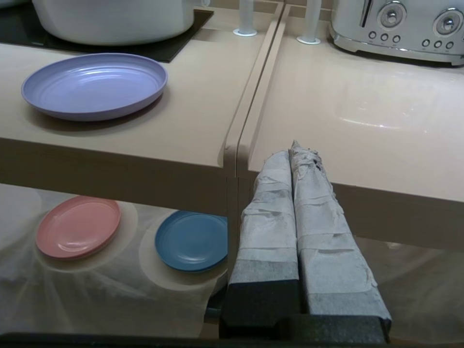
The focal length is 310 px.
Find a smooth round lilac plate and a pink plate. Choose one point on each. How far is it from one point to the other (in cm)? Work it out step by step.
Smooth round lilac plate: at (92, 87), depth ~ 47.7 cm
Pink plate: at (77, 228), depth ~ 77.0 cm
Difference across the image ~ 33.9 cm
Depth difference = 77.0 - 47.7 = 29.3 cm
Total distance = sqrt(difference across the image**2 + depth difference**2) = sqrt(33.9**2 + 29.3**2) = 44.8 cm
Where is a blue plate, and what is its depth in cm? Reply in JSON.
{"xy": [191, 233], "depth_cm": 78.6}
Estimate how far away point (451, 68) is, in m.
0.65
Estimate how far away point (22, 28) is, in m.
0.63
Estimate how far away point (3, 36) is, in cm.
59.4
